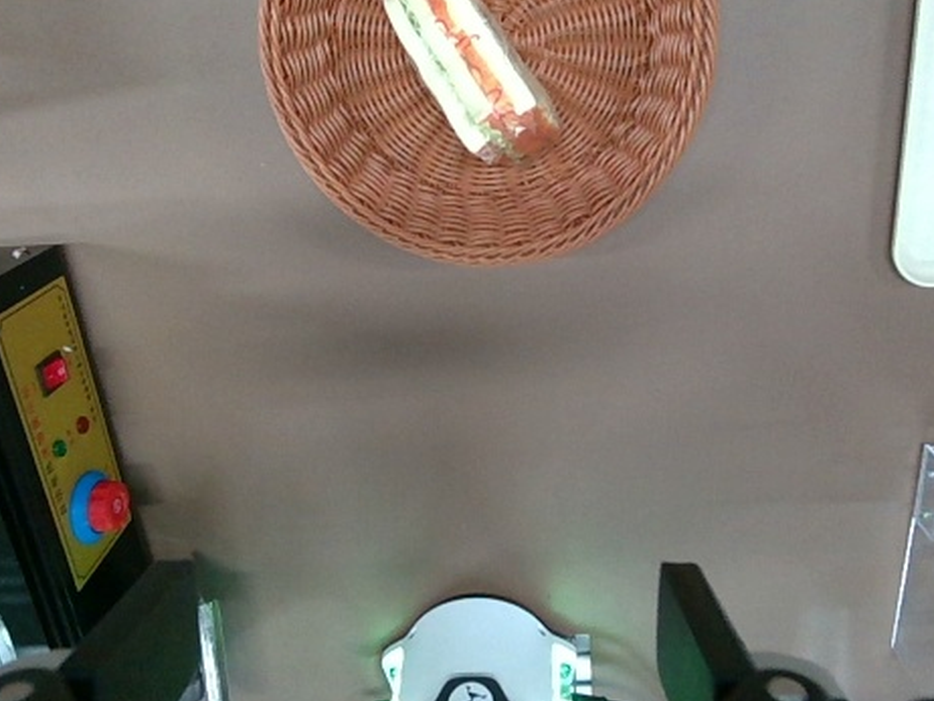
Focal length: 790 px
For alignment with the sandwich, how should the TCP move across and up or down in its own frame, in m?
0.001 right, 0.159 up

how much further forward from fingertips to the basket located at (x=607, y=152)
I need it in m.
0.419

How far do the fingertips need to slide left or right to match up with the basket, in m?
0.096 right

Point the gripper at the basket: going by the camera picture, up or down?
up

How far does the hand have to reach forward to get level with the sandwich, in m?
0.328

